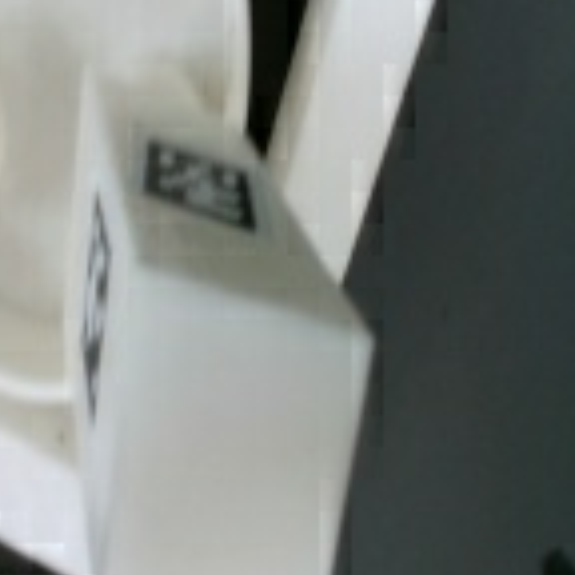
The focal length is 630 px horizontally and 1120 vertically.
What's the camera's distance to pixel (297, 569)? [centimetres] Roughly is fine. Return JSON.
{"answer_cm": 10}

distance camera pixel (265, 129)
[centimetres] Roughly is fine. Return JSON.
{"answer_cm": 18}

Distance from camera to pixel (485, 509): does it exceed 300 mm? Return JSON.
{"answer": false}

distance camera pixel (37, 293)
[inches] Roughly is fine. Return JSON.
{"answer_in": 7}

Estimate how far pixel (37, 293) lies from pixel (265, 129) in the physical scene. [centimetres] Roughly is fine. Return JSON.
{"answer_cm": 7}

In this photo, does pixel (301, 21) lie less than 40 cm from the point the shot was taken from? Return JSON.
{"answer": true}

